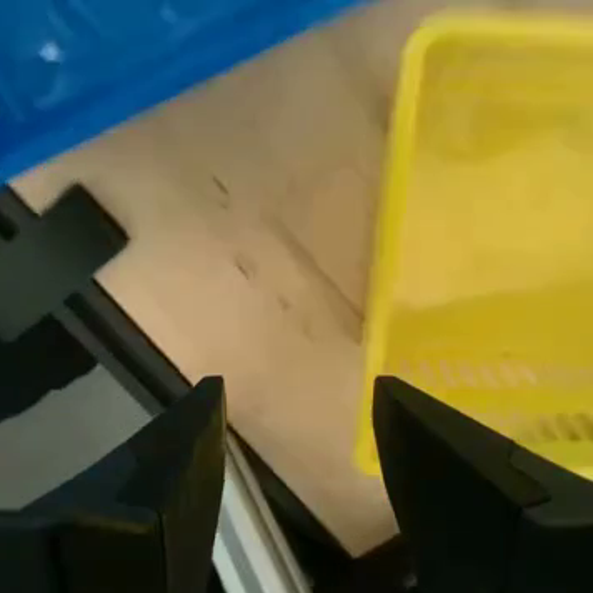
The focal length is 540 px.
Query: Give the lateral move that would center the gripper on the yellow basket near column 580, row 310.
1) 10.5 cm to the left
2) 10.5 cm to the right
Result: 2
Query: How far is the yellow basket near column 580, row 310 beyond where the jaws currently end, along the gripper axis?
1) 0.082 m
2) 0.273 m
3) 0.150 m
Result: 1
